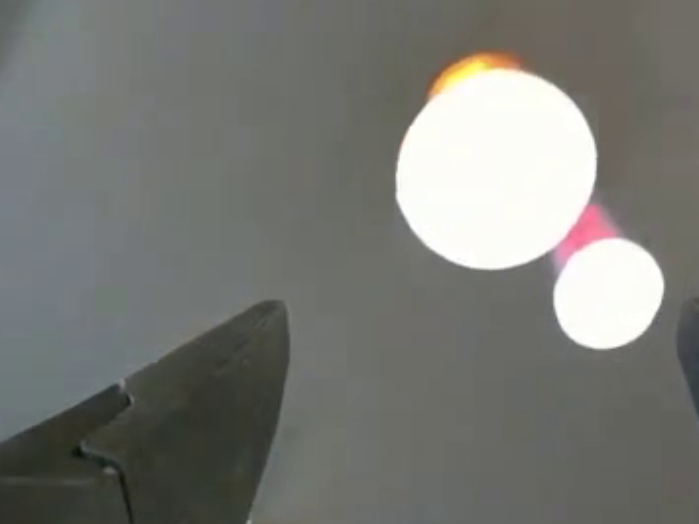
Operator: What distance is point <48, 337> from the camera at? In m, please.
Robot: Roughly 0.268 m from the viewpoint.
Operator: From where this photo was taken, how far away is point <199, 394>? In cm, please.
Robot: Depth: 8.0 cm.
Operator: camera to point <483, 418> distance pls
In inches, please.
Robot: The depth is 10.1 in.
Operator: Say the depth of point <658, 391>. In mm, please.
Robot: I'd say 239 mm.
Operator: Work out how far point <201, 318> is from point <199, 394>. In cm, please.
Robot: Best guess: 17.8 cm.
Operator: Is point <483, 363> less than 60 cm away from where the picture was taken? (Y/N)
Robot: Y
